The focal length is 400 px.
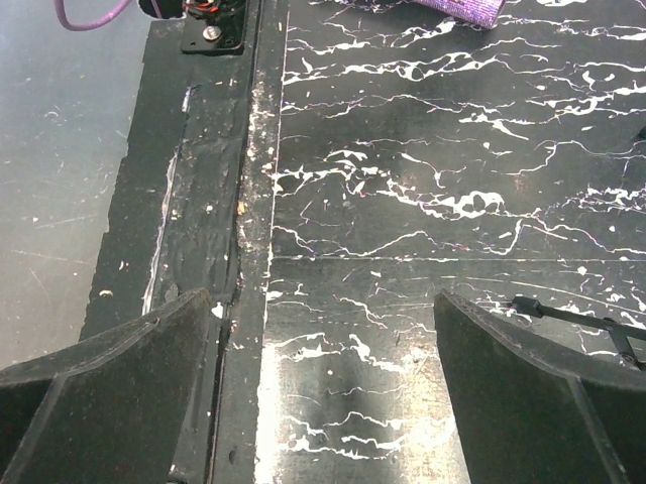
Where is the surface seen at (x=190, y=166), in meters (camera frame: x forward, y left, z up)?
(0.382, 0.129, 0.077)

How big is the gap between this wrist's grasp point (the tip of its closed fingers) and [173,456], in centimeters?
6.9

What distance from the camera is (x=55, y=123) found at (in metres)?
0.412

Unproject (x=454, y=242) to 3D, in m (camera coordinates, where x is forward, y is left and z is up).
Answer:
(0.334, -0.111, 0.003)

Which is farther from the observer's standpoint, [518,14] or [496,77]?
[518,14]

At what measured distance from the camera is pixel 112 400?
0.083 m

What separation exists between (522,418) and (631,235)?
326 mm

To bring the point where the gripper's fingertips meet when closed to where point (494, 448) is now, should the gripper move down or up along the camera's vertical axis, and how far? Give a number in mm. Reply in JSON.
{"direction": "down", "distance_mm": 30}

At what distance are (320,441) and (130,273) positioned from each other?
0.211m

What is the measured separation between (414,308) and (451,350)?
191 millimetres

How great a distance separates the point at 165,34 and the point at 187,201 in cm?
22.2

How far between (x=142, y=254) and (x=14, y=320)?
11.9 cm

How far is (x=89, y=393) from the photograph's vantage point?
75 mm

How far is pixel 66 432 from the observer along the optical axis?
0.223 feet

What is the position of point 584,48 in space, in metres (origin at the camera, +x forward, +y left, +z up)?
(0.400, -0.268, 0.202)

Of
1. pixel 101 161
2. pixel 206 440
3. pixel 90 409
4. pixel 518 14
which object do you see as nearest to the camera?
pixel 90 409

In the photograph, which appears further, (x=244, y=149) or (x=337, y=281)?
(x=244, y=149)

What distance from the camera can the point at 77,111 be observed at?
416 millimetres

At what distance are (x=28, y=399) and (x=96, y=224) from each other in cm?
34.9

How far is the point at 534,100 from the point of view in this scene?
15.03 inches

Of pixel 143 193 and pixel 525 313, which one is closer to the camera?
pixel 525 313

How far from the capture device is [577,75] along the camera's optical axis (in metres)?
0.389

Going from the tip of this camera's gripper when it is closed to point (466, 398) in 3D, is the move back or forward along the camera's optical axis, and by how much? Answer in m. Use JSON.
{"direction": "back", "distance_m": 0.034}

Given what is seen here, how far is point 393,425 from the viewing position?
0.937 feet

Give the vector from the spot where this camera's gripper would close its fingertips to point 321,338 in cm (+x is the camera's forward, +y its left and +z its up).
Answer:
(16.3, 0.0, -5.3)

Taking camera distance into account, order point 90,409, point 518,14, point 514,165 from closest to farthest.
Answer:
1. point 90,409
2. point 514,165
3. point 518,14

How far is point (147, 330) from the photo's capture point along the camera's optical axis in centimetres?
10.1
